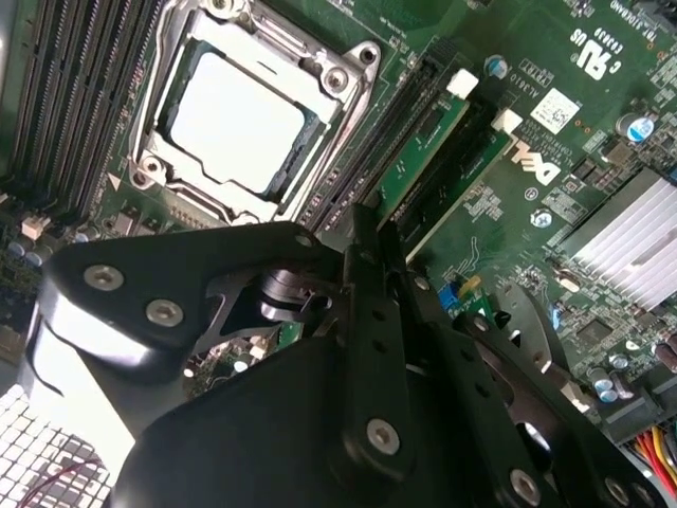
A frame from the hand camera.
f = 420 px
To grasp the CPU at (239,121), what opening width is needed in cm? Round it.

4

Let me check the distance from the ram at (430,153) to the ribbed heatsink at (636,237). (Unit: cm) Round it.

9

